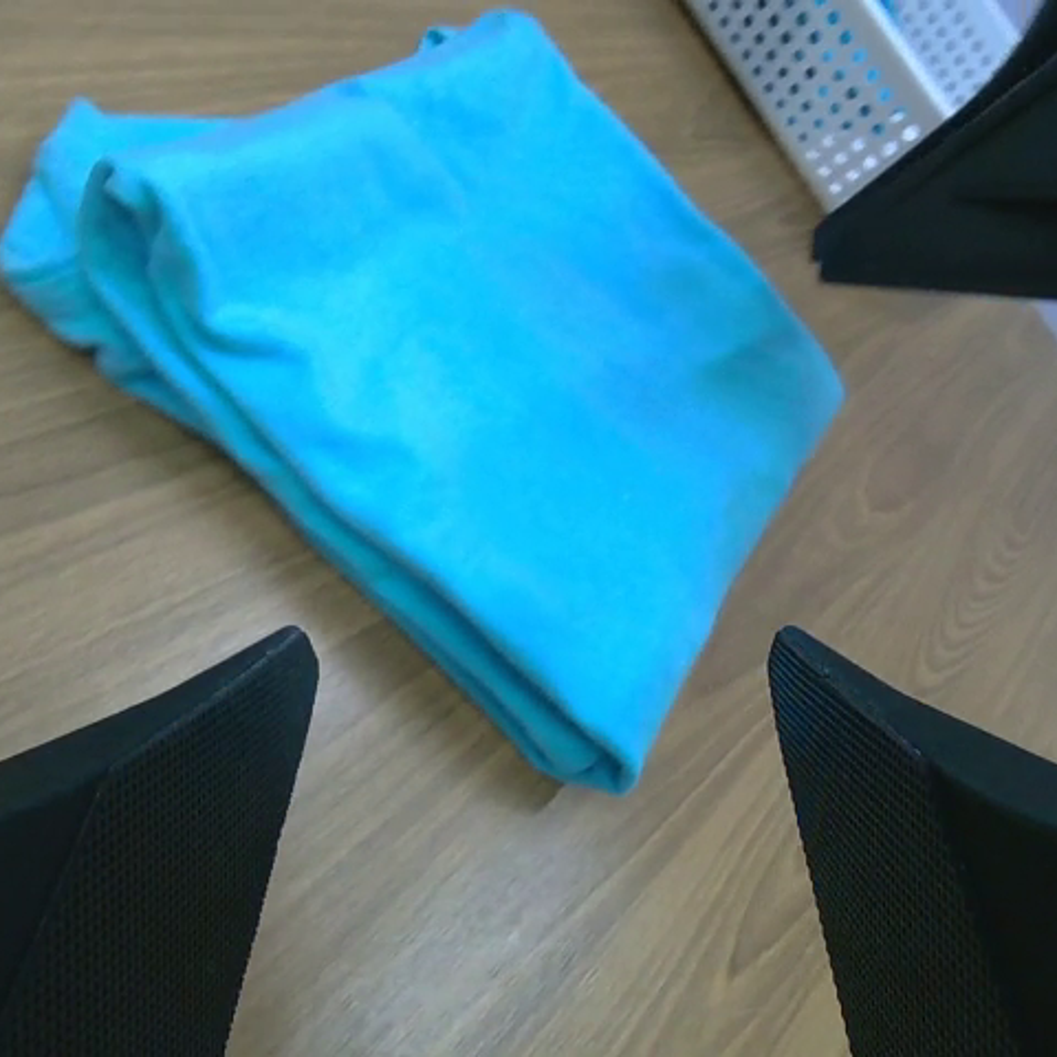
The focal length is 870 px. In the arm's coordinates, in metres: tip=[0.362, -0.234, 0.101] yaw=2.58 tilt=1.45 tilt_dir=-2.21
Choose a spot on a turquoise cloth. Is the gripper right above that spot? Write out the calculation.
Turquoise cloth: at (423, 287)
Going straight down, the gripper lands at: (354, 766)
Error right in the image ≈ -0.009 m (as if seen from straight overhead; perspective puts the point's pixel right of the landing spot)
Error up in the image ≈ 0.133 m
Image right, in the arm's axes = (cos(yaw), sin(yaw)) = (cos(2.58), sin(2.58)) = (-0.846, 0.533)
Image up, in the arm's axes = (-sin(yaw), cos(yaw)) = (-0.533, -0.846)
Move = error right × image right + error up × image up = -0.009 × (-0.846, 0.533) + 0.133 × (-0.533, -0.846) = (-0.063, -0.117) m
Target = tip + move = (0.362, -0.234) + (-0.063, -0.117) = (0.299, -0.351) m
Distance to move = √((-0.063)² + (-0.117)²) = 0.133 m
Lined up (within 0.02 m)? 0.133 ≥ 0.02, so no
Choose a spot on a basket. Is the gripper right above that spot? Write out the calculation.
Basket: at (848, 78)
Going straight down, the gripper lands at: (354, 766)
Error right in the image ≈ 0.182 m
Error up in the image ≈ 0.365 m
Image right, in the arm's axes = (cos(yaw), sin(yaw)) = (cos(2.58), sin(2.58)) = (-0.846, 0.533)
Image up, in the arm's axes = (-sin(yaw), cos(yaw)) = (-0.533, -0.846)
Move = error right × image right + error up × image up = 0.182 × (-0.846, 0.533) + 0.365 × (-0.533, -0.846) = (-0.349, -0.212) m
Target = tip + move = (0.362, -0.234) + (-0.349, -0.212) = (0.013, -0.446) m
Distance to move = √((-0.349)² + (-0.212)²) = 0.408 m
Lined up (within 0.02 m)? 0.408 ≥ 0.02, so no
